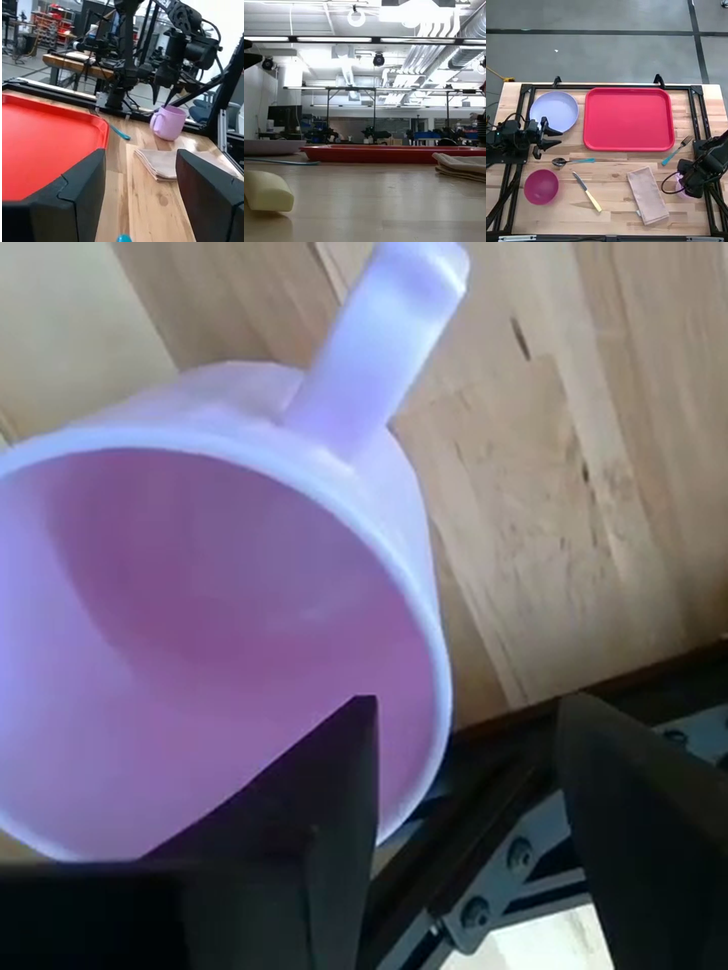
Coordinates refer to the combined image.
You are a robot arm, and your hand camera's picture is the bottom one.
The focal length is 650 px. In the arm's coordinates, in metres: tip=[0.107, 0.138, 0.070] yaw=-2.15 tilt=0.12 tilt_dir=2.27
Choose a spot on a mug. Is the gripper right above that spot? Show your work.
Mug: at (168, 627)
Going straight down, the gripper lands at: (457, 536)
Offset right in the picture ≈ -0.076 m
Offset up in the picture ≈ -0.015 m
Picture right, in the arm's axes = (cos(yaw), sin(yaw)) = (cos(-2.15), sin(-2.15)) = (-0.547, -0.837)
Picture up, in the arm's axes = (-sin(yaw), cos(yaw)) = (0.837, -0.547)
Move = offset right · picture right + offset up · picture up = -0.076 · (-0.547, -0.837) + (-0.015) · (0.837, -0.547) = (0.029, 0.072) m
New position = tip + move = (0.107, 0.138) + (0.029, 0.072) = (0.136, 0.210) m
Distance to move = √(0.029² + 0.072²) = 0.078 m
Lined up (within 0.02 m)? 0.078 ≥ 0.02, so no
